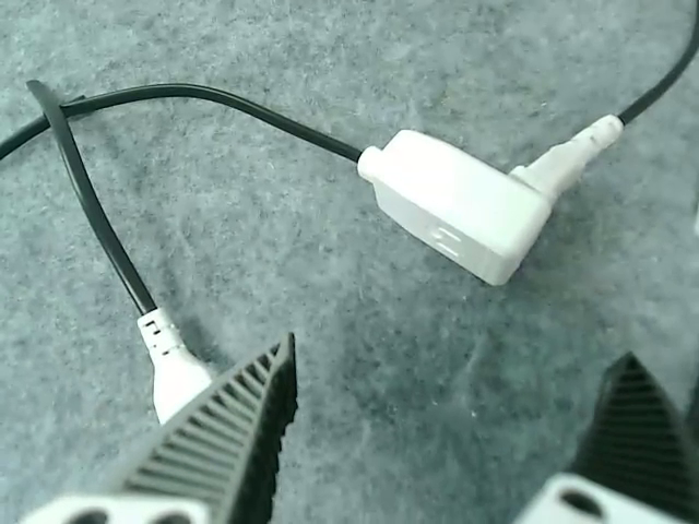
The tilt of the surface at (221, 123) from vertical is 90 deg.
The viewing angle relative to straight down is 19 deg.
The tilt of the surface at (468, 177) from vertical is 87 deg.
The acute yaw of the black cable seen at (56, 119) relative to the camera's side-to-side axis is 56 deg.
